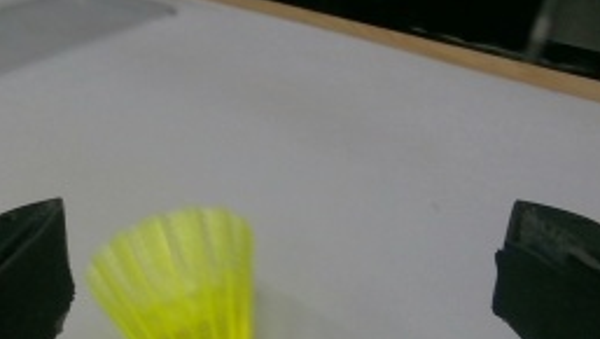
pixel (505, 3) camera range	59.8 inches
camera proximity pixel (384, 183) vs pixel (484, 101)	Pixel (384, 183)
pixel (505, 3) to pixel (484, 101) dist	50.3 inches
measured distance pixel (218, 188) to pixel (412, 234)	4.1 inches
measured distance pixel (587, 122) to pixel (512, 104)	1.9 inches
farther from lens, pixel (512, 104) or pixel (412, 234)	Pixel (512, 104)
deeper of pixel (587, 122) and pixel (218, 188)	Pixel (587, 122)
